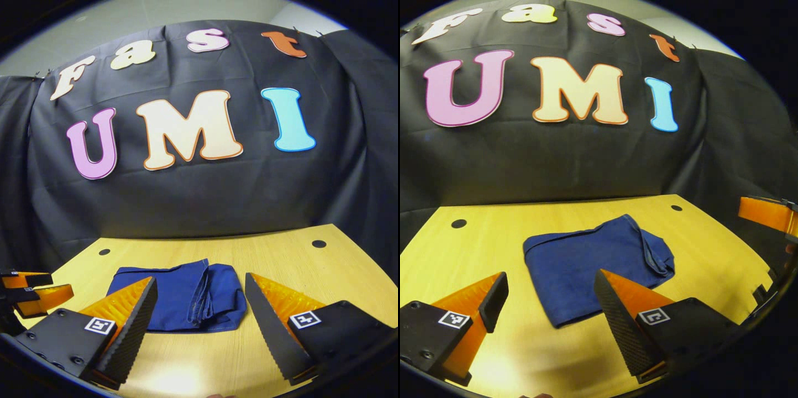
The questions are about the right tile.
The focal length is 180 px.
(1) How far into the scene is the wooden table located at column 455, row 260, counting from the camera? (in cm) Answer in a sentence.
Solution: From the viewpoint of this photo, the wooden table located at column 455, row 260 is 28.3 cm away.
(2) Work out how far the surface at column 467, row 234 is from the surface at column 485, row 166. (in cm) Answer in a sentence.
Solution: Measured in 3D, the distance from the surface at column 467, row 234 to the surface at column 485, row 166 is 25.2 cm.
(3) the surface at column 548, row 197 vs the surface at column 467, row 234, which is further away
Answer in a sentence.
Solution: Comparing the surface at column 467, row 234 and the surface at column 548, row 197, the more distant object is the surface at column 548, row 197.
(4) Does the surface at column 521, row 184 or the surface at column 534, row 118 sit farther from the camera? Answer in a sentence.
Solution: When the surface at column 521, row 184 and the surface at column 534, row 118 are compared by camera distance, the farther is the surface at column 521, row 184.
